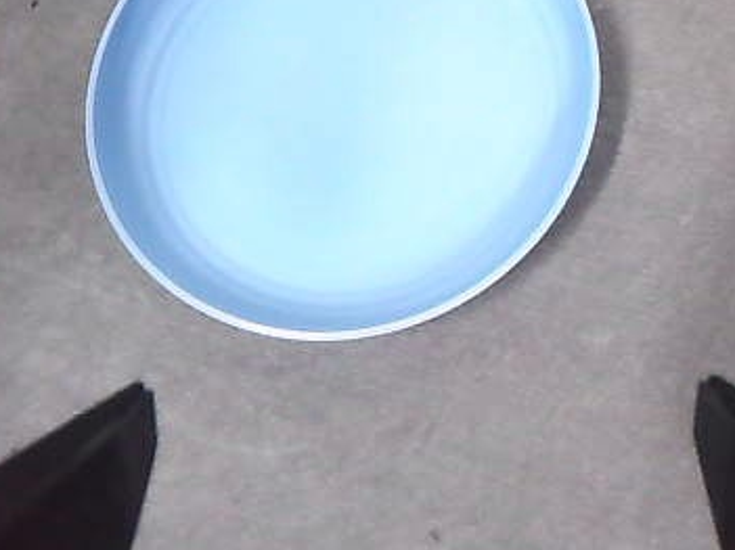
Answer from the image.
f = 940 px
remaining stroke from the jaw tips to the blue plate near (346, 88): 0.27 metres
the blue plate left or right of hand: Left
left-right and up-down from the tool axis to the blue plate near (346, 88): Left: 0.03 metres, then down: 0.03 metres
